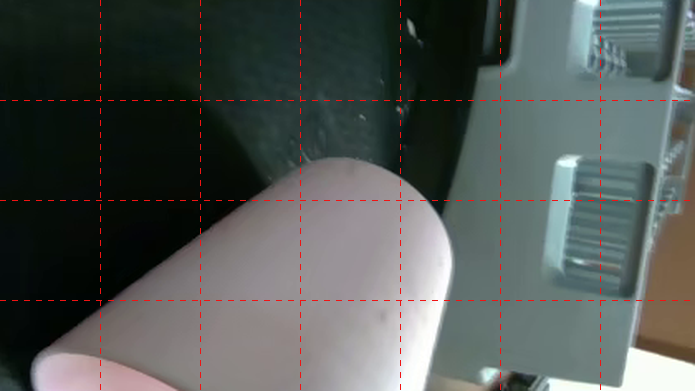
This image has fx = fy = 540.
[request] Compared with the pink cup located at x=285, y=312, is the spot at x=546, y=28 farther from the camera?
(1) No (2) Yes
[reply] (2)
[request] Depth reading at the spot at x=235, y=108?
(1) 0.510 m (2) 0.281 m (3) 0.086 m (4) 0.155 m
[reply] (4)
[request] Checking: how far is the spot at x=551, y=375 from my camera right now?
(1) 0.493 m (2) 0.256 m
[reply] (2)
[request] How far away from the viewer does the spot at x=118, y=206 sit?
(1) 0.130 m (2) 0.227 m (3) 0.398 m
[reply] (1)
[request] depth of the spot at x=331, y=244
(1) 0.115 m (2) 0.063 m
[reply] (1)
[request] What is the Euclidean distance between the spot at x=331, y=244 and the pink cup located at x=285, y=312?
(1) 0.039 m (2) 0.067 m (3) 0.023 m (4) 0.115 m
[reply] (3)
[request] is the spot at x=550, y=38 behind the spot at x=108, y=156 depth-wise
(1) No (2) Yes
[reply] (2)
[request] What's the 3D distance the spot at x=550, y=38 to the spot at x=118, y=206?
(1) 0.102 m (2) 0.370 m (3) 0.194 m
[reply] (3)
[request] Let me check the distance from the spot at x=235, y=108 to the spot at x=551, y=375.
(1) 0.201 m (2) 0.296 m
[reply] (1)
